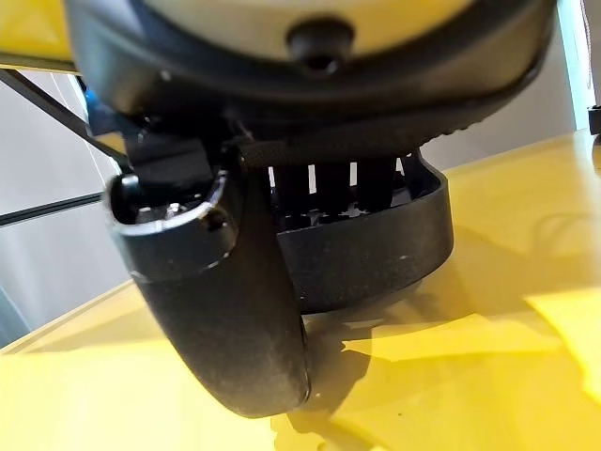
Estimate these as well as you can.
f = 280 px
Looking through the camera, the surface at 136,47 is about 4.4 centimeters away.
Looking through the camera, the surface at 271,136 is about 6.1 centimeters away.
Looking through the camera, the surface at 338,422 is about 8.7 centimeters away.
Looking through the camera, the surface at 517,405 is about 7.3 centimeters away.
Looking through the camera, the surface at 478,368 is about 8.7 centimeters away.
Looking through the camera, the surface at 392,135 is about 6.3 centimeters away.
